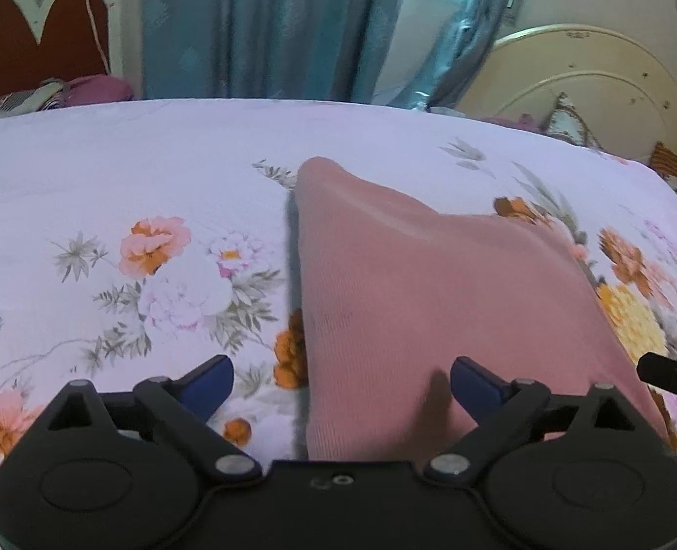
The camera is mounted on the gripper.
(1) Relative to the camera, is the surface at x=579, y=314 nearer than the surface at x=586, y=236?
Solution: yes
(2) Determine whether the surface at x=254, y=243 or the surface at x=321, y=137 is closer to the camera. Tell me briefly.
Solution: It looks like the surface at x=254, y=243 is nearer.
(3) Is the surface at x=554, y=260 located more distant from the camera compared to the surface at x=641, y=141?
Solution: no
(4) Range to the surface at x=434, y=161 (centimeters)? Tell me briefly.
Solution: Depth: 37.1 cm.
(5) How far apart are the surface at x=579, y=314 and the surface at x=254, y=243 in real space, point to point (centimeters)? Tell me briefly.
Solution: ~23.8 cm
